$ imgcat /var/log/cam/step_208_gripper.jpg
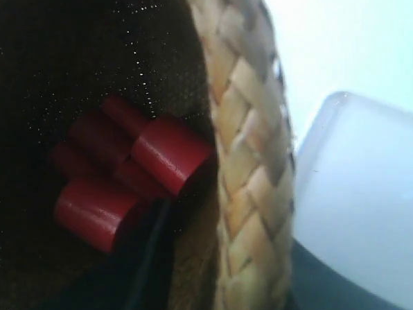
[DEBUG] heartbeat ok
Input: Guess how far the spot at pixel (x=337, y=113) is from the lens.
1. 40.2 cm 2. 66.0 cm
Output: 1
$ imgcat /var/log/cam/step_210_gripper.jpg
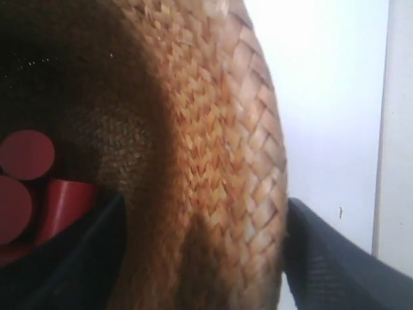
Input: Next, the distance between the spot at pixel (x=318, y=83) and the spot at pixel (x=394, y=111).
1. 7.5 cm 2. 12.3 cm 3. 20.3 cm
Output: 2
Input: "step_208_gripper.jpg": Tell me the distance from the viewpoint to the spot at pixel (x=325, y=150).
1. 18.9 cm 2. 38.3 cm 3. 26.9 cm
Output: 2
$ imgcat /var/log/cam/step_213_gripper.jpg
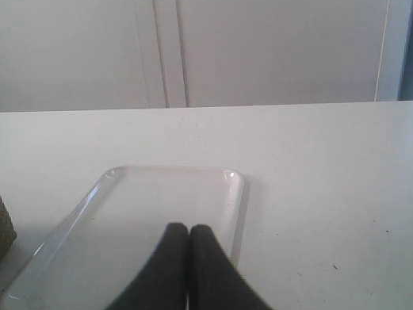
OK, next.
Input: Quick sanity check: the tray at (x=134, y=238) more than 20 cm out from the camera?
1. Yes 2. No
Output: 1
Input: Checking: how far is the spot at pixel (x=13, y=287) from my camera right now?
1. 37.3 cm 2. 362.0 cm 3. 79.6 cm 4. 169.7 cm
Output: 1
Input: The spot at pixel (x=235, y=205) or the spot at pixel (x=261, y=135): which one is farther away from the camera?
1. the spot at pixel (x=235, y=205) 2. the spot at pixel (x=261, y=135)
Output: 2
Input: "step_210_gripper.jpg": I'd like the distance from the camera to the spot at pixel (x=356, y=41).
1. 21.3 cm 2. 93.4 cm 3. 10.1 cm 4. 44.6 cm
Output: 4
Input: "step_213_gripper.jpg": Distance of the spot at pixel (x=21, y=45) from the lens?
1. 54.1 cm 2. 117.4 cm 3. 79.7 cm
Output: 3
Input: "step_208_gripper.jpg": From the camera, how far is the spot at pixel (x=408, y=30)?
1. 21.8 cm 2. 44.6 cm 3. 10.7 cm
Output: 2
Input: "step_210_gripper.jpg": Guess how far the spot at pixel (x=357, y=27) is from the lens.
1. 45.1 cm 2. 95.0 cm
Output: 1
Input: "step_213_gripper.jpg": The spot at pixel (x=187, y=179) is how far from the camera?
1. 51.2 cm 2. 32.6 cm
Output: 1
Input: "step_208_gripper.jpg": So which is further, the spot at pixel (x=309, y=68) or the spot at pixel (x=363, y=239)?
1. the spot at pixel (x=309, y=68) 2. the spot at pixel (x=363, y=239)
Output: 1
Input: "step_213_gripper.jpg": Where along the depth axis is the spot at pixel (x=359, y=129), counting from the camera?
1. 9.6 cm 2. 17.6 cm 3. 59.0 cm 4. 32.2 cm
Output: 3
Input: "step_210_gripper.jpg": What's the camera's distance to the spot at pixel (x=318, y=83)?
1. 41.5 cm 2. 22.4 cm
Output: 1
